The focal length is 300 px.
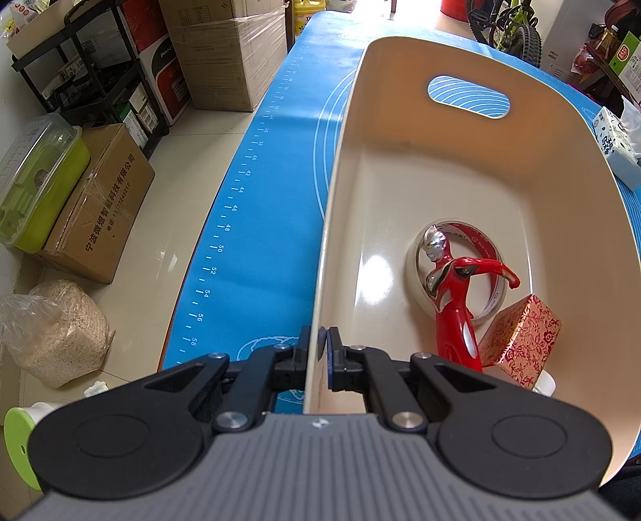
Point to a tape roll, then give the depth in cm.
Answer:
[485, 249], 22.4 cm

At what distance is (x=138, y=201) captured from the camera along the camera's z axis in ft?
2.504

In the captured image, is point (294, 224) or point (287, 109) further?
point (287, 109)

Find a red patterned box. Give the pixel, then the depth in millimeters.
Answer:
(521,341), 156 millimeters

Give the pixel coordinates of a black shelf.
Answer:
(92, 76)

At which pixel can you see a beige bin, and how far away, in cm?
(461,160), 26.8 cm

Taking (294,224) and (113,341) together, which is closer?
(294,224)

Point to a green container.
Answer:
(36, 180)

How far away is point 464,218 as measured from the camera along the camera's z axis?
0.806ft

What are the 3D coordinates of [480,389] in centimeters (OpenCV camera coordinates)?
(4.2, 3.5, 6.7)

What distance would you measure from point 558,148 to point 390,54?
0.582 feet

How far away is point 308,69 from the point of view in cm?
33.6

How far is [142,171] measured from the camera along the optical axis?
2.468ft

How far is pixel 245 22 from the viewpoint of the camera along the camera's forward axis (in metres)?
0.637

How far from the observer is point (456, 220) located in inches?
9.25

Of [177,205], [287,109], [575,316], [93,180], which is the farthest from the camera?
[177,205]

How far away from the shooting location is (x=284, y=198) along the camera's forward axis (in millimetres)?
252

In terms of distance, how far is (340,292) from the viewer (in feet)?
0.690

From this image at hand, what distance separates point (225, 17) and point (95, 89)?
0.431 metres

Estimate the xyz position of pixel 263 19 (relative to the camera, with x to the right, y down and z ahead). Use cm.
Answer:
(-19.8, -79.0, 72.0)

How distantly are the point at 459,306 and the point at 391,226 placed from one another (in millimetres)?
92

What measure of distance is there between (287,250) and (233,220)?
5.5cm
